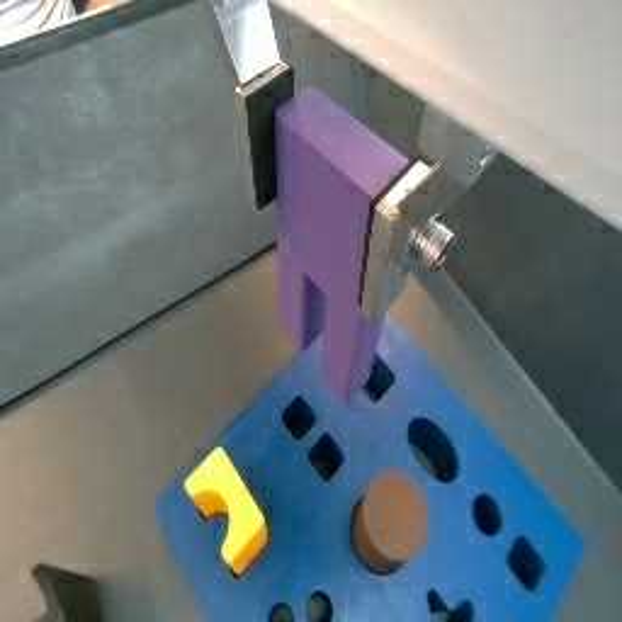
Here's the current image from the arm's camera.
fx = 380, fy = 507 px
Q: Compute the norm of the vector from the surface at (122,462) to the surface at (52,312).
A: 13.0 centimeters
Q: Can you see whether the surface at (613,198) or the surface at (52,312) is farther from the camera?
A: the surface at (52,312)
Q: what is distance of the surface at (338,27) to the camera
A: 8.9 centimeters
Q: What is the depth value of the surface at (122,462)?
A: 34.1 centimeters
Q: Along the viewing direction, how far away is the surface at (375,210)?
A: 11.3 centimeters
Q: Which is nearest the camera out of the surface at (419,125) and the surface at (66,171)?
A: the surface at (66,171)
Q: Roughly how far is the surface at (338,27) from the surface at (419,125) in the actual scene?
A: 37.1 centimeters
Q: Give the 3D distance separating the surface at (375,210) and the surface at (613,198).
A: 6.0 centimeters
